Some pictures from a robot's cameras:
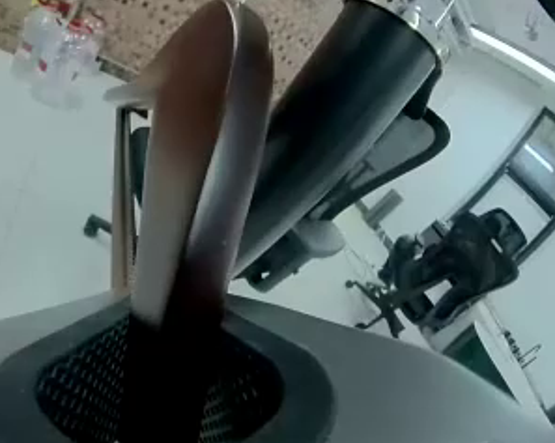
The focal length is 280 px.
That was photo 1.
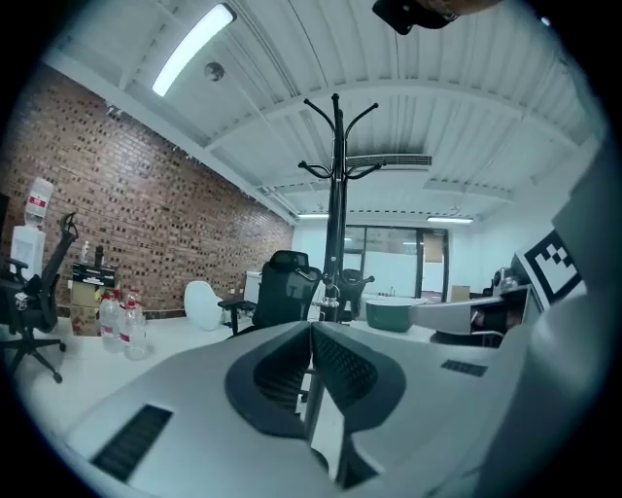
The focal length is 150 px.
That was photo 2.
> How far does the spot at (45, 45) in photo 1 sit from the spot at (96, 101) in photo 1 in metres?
1.1 meters
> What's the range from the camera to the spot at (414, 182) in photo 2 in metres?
3.6 meters
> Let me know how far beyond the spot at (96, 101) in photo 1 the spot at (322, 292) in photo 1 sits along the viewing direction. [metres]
1.4 meters
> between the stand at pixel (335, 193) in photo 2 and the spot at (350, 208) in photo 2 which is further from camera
the spot at (350, 208) in photo 2
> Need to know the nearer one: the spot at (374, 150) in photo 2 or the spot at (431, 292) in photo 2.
the spot at (374, 150) in photo 2
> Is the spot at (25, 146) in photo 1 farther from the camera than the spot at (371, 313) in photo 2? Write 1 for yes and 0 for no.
0
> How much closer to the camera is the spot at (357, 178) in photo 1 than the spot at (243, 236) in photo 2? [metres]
3.7 meters
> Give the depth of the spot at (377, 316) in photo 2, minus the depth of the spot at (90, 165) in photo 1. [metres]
2.7 meters
